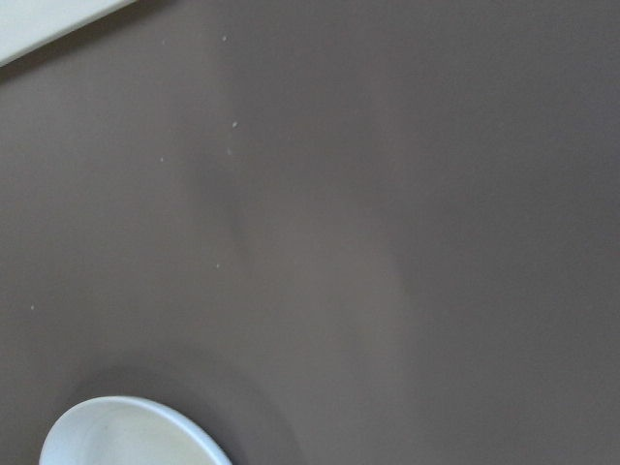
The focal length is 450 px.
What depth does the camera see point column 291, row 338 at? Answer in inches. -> About 11.2 in
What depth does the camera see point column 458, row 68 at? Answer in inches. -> About 9.0 in
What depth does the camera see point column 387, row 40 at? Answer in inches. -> About 9.4 in
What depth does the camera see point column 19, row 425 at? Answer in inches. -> About 15.6 in
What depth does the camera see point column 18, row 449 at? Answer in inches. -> About 15.8 in
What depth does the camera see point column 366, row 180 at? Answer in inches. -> About 10.0 in
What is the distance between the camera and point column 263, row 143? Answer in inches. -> About 10.8 in
